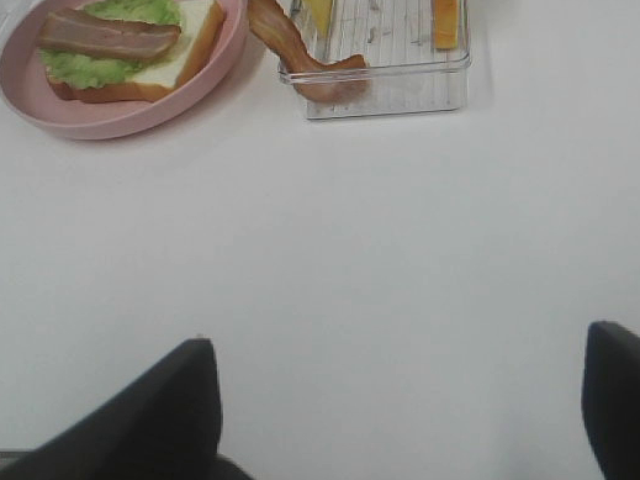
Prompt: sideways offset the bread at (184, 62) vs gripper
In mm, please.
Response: Left: 151 mm.

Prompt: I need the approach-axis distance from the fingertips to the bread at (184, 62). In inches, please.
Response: 15 in.

